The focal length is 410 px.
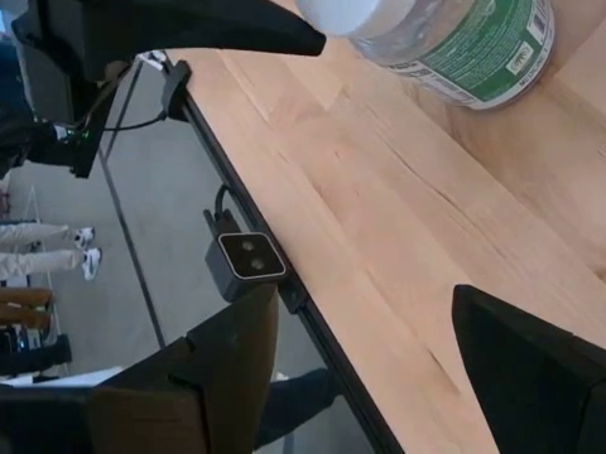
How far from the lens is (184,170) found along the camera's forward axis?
2.120 meters

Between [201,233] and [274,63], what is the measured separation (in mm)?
1701

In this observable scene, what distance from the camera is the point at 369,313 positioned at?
0.262 metres

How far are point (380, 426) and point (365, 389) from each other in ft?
0.080

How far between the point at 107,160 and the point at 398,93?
307.7 cm

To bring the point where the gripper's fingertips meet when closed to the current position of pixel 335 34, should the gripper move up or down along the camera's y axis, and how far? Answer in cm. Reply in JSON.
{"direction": "up", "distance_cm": 8.6}

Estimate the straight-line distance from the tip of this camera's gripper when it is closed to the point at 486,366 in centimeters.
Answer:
3.3

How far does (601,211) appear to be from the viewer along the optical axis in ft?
0.559

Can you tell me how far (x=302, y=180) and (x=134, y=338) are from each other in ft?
8.276

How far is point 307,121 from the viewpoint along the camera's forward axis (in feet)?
1.026

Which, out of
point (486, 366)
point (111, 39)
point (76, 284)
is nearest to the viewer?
point (486, 366)

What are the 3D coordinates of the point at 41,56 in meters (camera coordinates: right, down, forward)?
(-0.087, -0.057, 0.142)

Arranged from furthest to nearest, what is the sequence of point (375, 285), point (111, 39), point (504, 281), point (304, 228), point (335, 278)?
point (304, 228)
point (335, 278)
point (375, 285)
point (504, 281)
point (111, 39)

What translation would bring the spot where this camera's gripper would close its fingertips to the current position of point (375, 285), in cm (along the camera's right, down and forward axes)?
(2.9, 1.8, 15.2)

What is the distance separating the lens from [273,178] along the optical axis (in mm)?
340

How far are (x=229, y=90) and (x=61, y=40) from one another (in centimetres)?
26.2

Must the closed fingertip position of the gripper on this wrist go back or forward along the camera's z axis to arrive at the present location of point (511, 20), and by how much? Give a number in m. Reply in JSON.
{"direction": "forward", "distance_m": 0.044}

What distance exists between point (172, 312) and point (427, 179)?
2.132 meters

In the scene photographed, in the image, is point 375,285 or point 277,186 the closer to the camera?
point 375,285

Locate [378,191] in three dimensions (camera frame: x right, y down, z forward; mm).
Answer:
(49, -23, 261)

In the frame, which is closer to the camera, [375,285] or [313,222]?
[375,285]

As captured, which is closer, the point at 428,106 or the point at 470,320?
the point at 470,320

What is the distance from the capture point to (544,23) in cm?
17.1

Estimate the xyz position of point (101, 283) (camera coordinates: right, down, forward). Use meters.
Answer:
(-1.406, 0.396, 2.961)

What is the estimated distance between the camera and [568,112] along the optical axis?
0.182 meters

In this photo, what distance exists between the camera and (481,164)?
211 mm

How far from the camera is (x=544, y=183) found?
0.188 m
